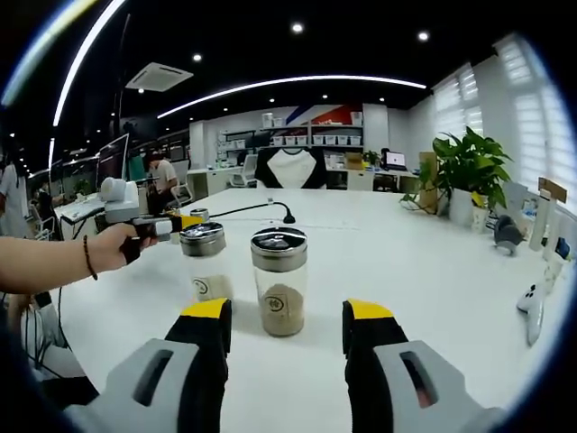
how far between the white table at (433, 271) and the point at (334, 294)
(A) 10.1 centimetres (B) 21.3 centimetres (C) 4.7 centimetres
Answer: (B)
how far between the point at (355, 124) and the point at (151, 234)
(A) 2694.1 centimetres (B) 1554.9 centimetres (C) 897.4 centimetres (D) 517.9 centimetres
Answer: (D)
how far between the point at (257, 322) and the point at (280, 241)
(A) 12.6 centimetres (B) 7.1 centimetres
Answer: (A)
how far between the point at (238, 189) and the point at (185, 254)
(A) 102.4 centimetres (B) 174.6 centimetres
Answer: (A)
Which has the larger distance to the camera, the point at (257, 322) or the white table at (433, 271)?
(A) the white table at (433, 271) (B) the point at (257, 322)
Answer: (A)
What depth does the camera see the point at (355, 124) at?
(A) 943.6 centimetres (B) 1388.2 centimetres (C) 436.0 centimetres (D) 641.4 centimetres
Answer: (C)
